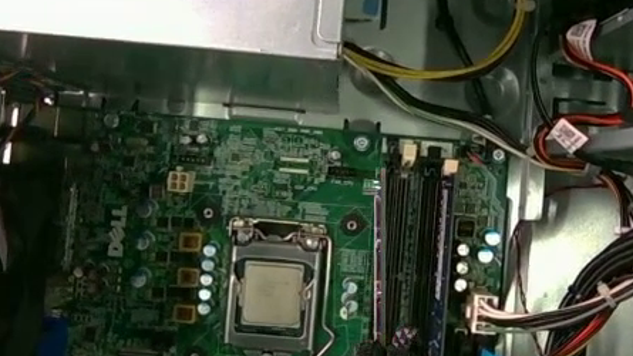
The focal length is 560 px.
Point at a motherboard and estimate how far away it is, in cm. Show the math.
Position in the image: (235, 252)
Opposite edges: (60, 271), (462, 299)
Apparent size = sqrt((462 - 60)**2 + (299 - 271)**2) = 403 px
Actual size ~ 20.8 cm
Distance = focal length * actual size / apparent size = 560 * 20.8 / 403 = 28.9 cm
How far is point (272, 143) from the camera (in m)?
0.296
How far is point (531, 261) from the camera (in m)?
0.310
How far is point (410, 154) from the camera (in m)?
0.281
